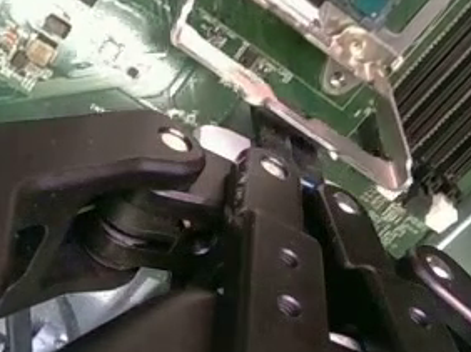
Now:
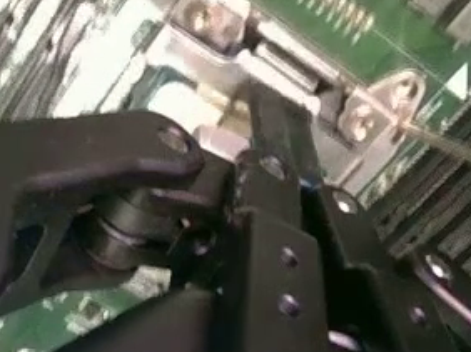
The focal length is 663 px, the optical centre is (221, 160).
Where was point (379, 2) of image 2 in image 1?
out of view
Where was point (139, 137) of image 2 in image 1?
on the gripper
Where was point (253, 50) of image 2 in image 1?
out of view
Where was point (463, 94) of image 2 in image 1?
out of view
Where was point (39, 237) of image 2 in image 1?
on the gripper
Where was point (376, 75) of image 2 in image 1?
out of view
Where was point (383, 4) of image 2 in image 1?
out of view
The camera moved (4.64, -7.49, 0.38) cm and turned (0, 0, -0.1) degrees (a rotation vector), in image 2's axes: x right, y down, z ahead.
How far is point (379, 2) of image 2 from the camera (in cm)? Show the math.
In image 1: out of view, so can't triangulate
Depth ≈ 15.2 cm
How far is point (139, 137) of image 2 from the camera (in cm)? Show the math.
In image 1: it moves with the camera, so can't triangulate
Depth ≈ 10.9 cm
